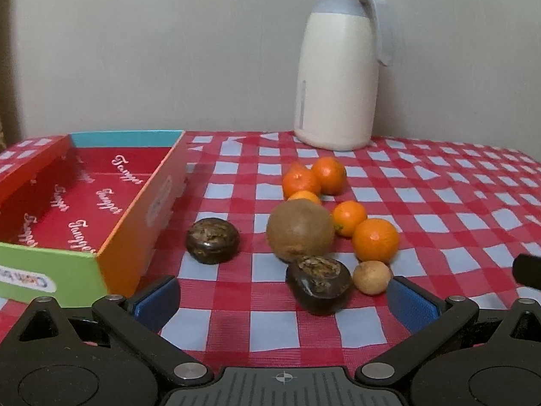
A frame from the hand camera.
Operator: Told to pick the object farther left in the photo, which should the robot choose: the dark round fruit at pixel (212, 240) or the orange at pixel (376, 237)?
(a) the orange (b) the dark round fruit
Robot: b
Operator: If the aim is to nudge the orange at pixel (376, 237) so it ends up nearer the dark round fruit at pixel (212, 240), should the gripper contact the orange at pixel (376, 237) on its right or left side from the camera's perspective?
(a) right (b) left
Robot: a
